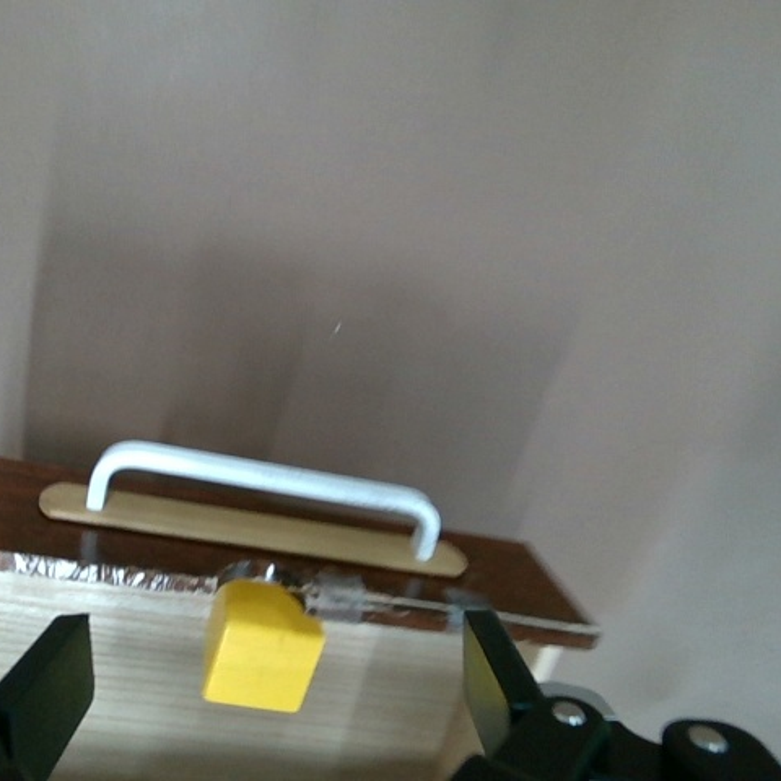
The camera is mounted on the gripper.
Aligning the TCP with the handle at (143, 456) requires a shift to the left.
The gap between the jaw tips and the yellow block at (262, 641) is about 14.4 cm.
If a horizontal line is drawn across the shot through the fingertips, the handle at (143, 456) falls above it.
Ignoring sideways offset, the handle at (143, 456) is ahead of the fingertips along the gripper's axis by 11.6 cm.
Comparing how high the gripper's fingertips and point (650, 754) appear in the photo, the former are higher.
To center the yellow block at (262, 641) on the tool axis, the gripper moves 1.5 cm left and 7.2 cm down.
